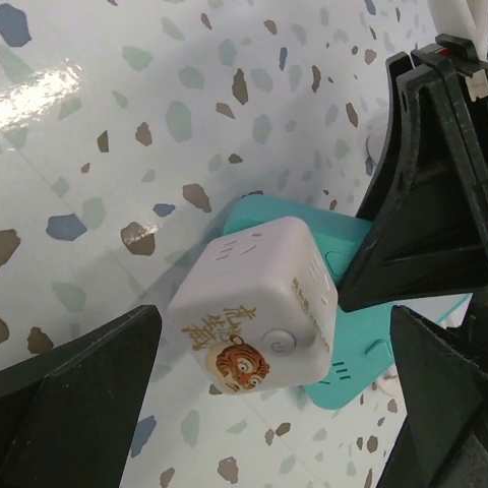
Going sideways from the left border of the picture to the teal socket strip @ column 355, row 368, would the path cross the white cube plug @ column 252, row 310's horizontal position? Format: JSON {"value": "yes"}
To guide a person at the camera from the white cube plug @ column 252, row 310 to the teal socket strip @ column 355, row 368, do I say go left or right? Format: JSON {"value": "right"}
